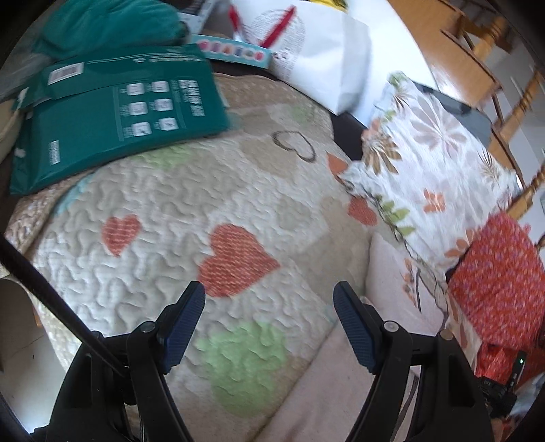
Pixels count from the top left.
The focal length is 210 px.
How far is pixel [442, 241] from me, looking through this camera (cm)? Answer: 38.7 cm.
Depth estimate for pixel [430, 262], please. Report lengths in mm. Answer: 426 mm.
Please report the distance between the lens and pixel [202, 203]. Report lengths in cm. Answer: 24.0 cm.
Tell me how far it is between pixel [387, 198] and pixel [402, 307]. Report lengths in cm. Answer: 25.1 cm.
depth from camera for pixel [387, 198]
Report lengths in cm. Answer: 43.4 cm.
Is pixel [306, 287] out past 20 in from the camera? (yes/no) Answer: No.
